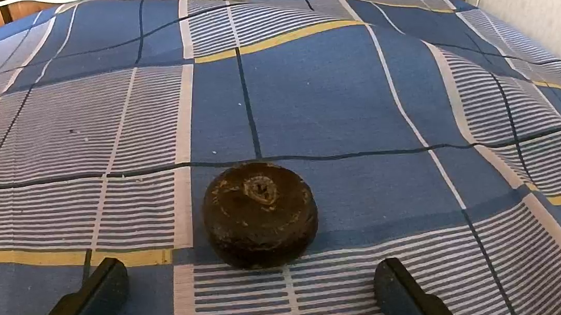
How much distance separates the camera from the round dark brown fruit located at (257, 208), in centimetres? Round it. Approx. 11 centimetres
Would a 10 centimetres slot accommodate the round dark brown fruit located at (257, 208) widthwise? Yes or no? Yes
